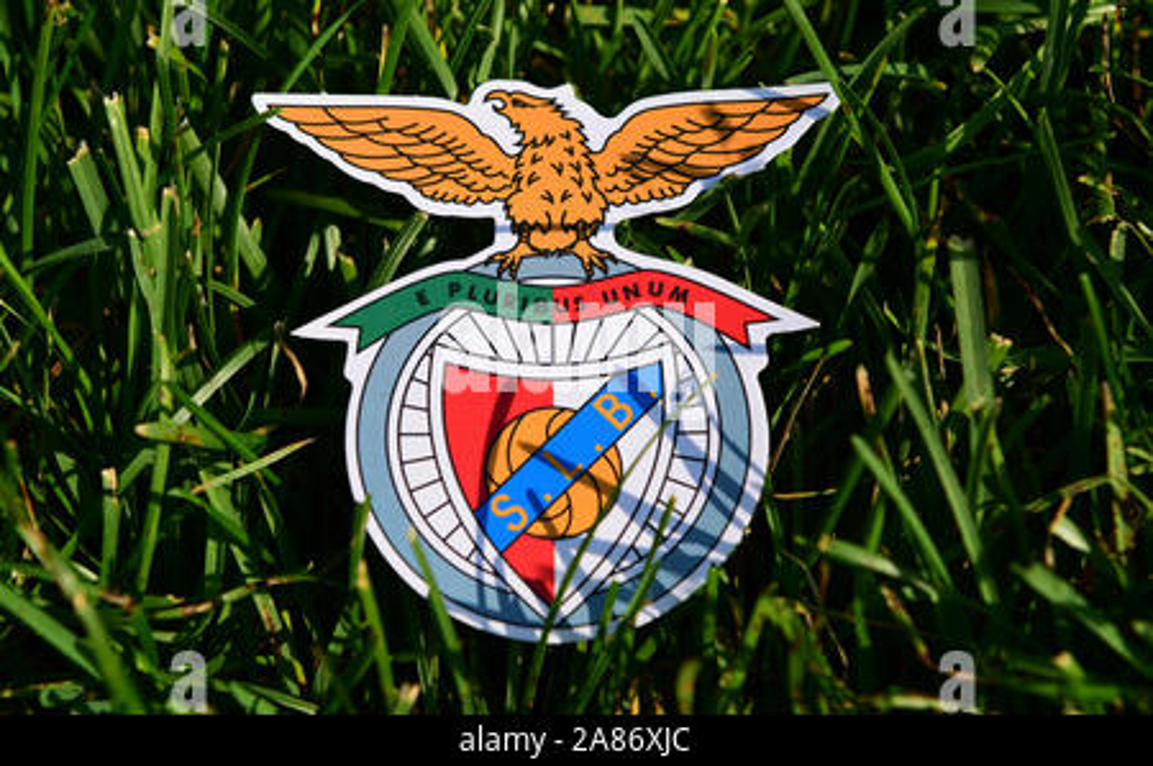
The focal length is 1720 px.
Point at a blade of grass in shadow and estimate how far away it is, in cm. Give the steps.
Location: (946, 480)
Edges: (890, 354), (995, 603)
Apparent span = sqrt((995 - 890)^2 + (603 - 354)^2) = 270 px
True span ≈ 3.8 cm
Distance = focal length * true span / apparent span = 1720 * 3.8 / 270 = 24.2 cm
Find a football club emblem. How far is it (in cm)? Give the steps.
Location: (557, 349)
Edges: (541, 88), (567, 636)
Apparent span = sqrt((567 - 541)^2 + (636 - 88)^2) = 549 px
True span ≈ 8.5 cm
Distance = focal length * true span / apparent span = 1720 * 8.5 / 549 = 26.6 cm
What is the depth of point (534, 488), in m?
0.262
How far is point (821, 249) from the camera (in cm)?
28.2
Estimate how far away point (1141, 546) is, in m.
0.261
